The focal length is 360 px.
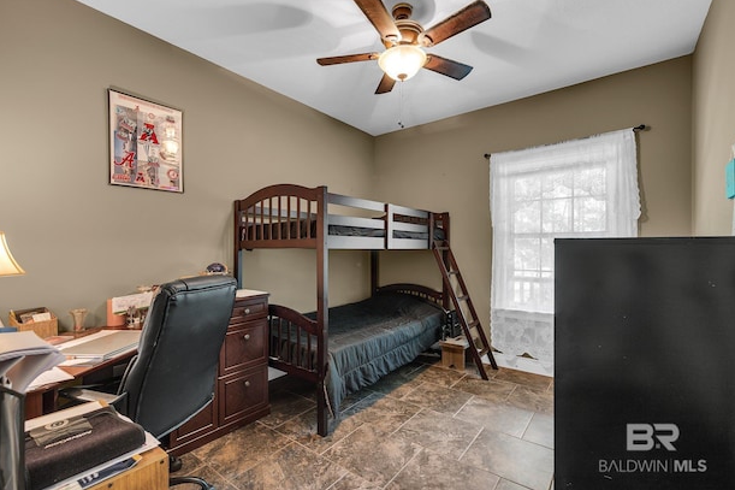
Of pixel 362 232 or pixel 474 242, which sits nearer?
pixel 362 232

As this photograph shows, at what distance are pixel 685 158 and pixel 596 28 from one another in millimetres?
1255

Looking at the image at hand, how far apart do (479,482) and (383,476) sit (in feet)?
1.69

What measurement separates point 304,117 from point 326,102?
27cm

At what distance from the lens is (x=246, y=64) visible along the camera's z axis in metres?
2.90

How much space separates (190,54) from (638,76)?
358 cm

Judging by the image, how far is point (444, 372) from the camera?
3496 mm

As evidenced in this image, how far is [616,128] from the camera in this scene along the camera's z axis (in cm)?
310

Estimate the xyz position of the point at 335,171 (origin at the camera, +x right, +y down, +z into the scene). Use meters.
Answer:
(-0.37, -0.84, 4.13)

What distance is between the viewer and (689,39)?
260 centimetres

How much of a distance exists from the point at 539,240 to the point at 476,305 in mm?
925

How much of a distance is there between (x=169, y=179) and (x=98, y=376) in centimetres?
135

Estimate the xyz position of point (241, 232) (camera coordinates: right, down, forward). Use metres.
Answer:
(-1.06, -0.10, 3.02)

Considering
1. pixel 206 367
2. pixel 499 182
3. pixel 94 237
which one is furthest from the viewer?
pixel 499 182

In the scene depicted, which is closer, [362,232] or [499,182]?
[362,232]

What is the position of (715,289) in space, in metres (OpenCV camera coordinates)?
(0.76, 0.10, 0.80)

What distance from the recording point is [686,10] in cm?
228

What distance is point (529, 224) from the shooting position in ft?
11.2

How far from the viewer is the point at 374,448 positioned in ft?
7.28

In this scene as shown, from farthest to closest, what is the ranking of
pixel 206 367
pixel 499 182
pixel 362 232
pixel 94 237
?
pixel 499 182 → pixel 362 232 → pixel 94 237 → pixel 206 367

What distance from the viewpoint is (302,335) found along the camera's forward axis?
2.74m

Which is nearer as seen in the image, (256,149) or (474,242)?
(256,149)

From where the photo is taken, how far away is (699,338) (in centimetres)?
81
